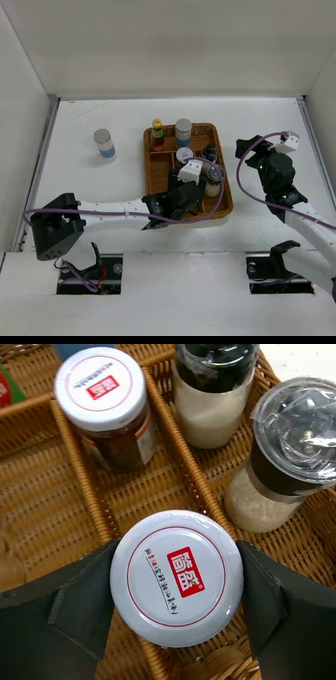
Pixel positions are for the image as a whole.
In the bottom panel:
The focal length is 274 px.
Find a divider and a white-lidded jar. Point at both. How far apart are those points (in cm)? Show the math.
Divider: pixel (192, 477), depth: about 22.2 cm
White-lidded jar: pixel (176, 578), depth: about 11.3 cm
Gap in the image plane: about 5.8 cm
Depth gap = 22.2 - 11.3 = 10.9 cm
Distance = sqrt(gap in the image plane^2 + depth gap^2) = sqrt(5.8^2 + 10.9^2) = 12.3 cm
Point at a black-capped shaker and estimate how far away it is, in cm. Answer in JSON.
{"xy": [214, 386], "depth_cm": 19.0}
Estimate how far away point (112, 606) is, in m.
0.128
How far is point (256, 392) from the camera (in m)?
0.252
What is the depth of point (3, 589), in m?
0.210
